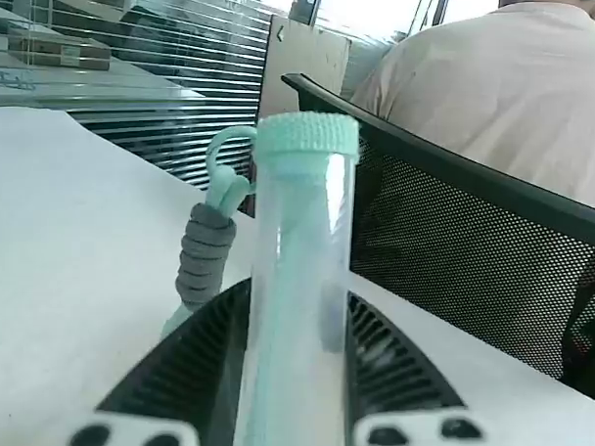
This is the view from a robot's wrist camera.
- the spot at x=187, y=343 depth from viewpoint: 108mm
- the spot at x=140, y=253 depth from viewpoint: 406mm
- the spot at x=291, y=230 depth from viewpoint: 119mm
